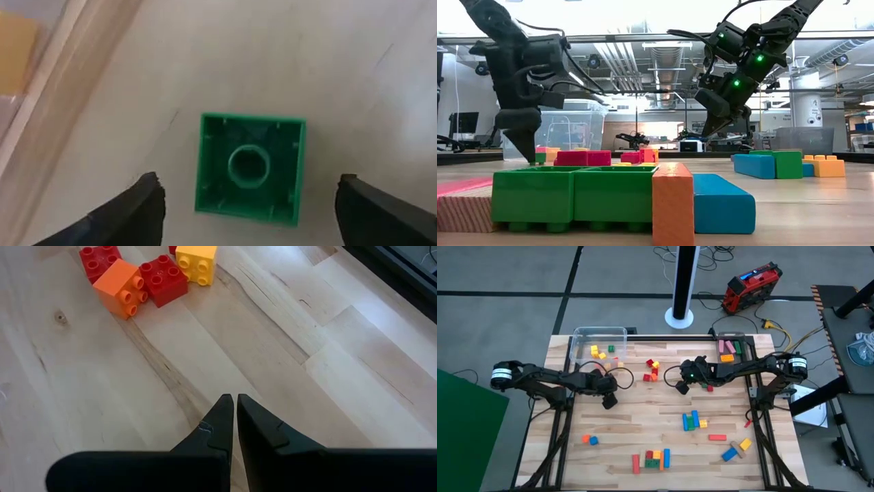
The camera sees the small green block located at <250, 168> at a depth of twelve centimetres.
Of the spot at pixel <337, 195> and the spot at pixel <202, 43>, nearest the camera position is the spot at pixel <337, 195>.
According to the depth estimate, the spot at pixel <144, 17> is thirteen centimetres from the camera.
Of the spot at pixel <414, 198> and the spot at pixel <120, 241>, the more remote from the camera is the spot at pixel <414, 198>.
